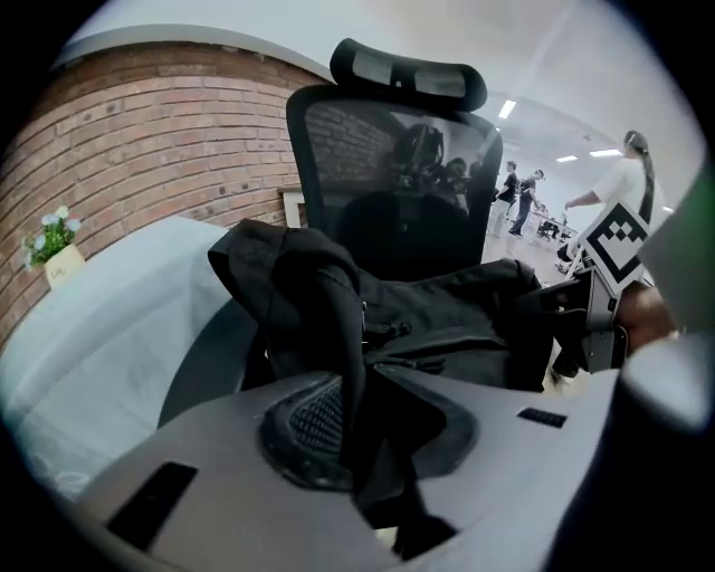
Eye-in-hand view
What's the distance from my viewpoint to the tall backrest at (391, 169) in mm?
298 millimeters
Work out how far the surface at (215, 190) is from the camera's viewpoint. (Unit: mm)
493 millimeters
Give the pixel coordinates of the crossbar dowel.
not in frame
